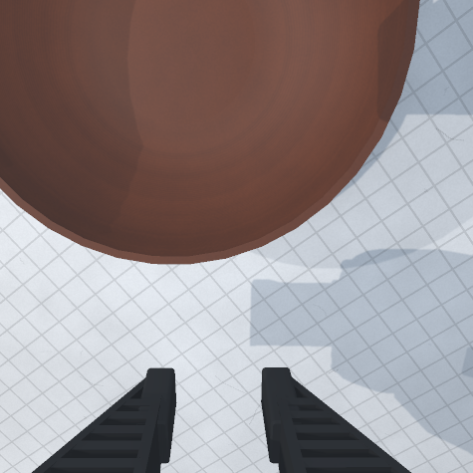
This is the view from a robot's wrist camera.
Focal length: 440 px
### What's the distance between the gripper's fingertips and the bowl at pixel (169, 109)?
0.106 m

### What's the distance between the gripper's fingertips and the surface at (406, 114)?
0.126 m

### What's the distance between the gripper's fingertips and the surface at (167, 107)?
0.107 m

